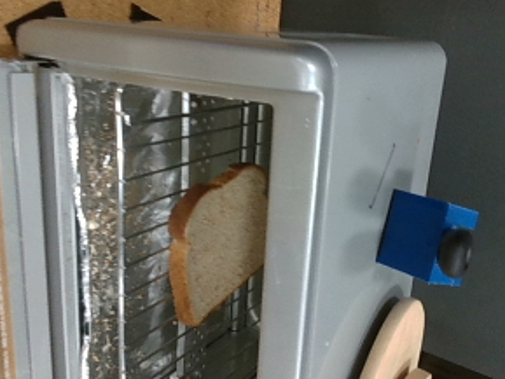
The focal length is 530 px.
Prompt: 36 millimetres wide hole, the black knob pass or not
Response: Yep

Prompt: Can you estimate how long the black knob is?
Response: 23 millimetres

